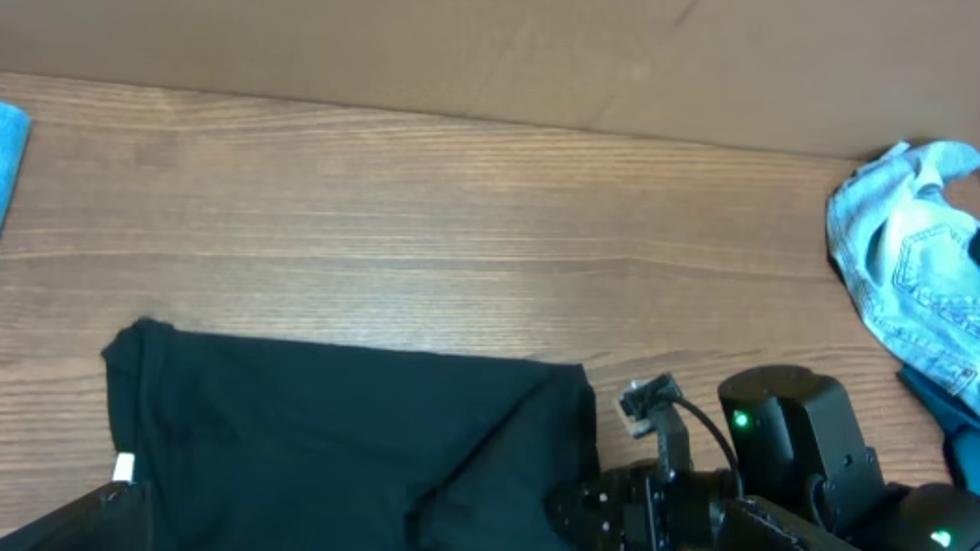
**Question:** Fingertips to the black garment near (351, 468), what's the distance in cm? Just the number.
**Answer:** 42

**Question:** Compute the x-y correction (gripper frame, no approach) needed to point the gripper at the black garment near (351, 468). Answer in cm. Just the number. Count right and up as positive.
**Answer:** (-7, -27)

